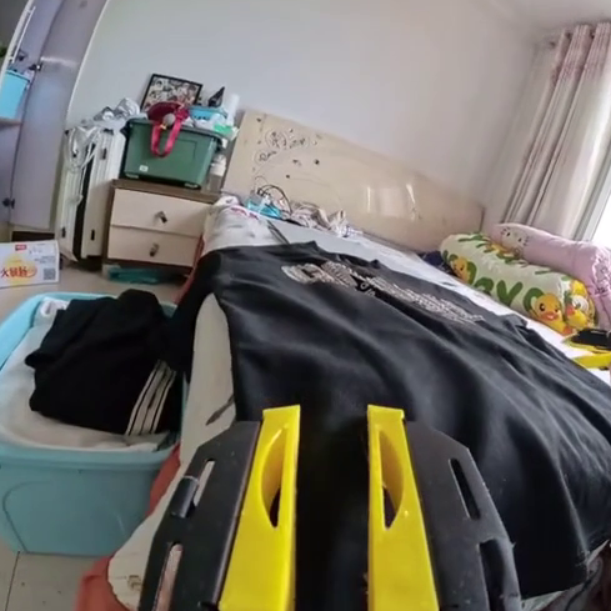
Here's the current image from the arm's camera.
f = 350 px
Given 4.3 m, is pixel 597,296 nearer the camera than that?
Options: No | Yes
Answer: Yes
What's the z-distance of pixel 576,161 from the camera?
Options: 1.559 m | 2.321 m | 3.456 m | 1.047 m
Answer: 2.321 m
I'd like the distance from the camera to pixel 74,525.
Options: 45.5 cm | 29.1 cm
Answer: 45.5 cm
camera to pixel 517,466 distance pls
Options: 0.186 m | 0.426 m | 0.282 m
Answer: 0.186 m
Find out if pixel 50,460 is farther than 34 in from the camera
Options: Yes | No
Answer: No
